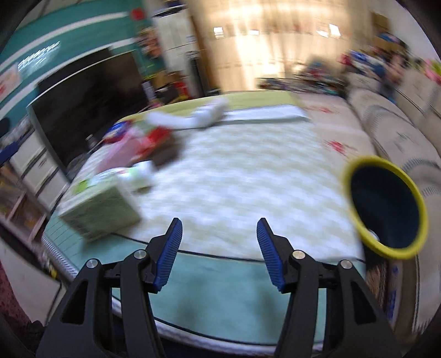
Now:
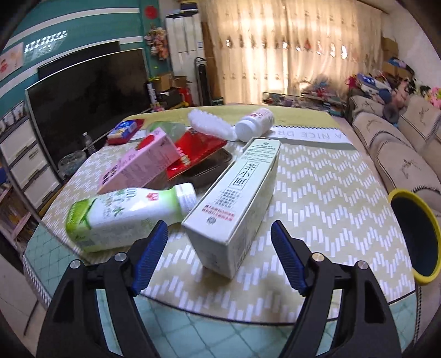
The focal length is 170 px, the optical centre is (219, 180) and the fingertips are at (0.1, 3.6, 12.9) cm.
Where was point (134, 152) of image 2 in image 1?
[117, 147]
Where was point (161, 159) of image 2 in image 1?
[132, 149]
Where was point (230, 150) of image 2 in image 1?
[186, 135]
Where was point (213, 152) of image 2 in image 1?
[165, 139]
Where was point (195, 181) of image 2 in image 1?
[156, 160]
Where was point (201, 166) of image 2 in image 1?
[160, 149]
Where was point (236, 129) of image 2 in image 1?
[190, 119]
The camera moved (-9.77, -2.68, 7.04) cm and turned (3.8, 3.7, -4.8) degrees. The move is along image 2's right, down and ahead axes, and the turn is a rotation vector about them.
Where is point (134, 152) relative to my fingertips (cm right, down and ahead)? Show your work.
Same point in image 1: (117, 147)
Lens distortion: too large to triangulate
Estimated depth ≈ 19.8 cm
Right of the camera ≈ -11.0 cm
Down from the camera ≈ -3.6 cm
From the fingertips = (right, down, depth) - fingertips = (-11.0, -3.6, 19.8) - (0.1, 3.6, 12.9) = (-11.1, -7.2, 6.9) cm
Between the fingers? no
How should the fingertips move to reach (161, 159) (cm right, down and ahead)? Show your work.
Same point in image 1: (132, 149)
Lens distortion: too large to triangulate
Estimated depth ≈ 20.7 cm
Right of the camera ≈ -7.4 cm
Down from the camera ≈ -2.6 cm
From the fingertips = (right, down, depth) - fingertips = (-7.4, -2.6, 20.7) - (0.1, 3.6, 12.9) = (-7.5, -6.2, 7.8) cm
Between the fingers? no
